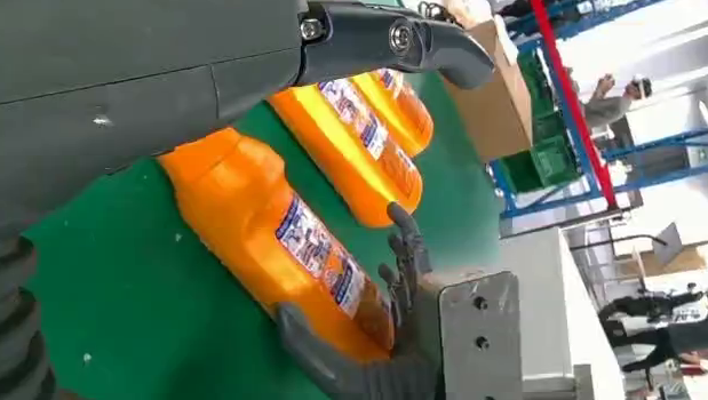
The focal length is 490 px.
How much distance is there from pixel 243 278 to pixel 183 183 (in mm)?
79

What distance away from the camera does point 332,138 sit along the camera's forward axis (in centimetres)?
43.6

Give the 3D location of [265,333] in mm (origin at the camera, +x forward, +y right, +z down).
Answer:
(386, -69, 104)

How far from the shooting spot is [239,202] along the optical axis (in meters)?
0.32

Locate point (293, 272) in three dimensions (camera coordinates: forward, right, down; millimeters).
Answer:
(351, -43, 51)

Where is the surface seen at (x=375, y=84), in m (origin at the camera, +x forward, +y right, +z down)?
(0.519, 0.023, -0.123)

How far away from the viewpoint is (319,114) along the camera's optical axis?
426 millimetres

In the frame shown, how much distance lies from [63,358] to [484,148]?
0.82 m

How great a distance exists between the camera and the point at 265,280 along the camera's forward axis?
0.34 m

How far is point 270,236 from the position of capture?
0.34 m

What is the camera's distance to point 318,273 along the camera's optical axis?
1.196ft

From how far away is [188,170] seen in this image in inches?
12.31

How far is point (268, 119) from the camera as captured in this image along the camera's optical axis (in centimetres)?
44.8

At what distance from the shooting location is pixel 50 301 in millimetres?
262
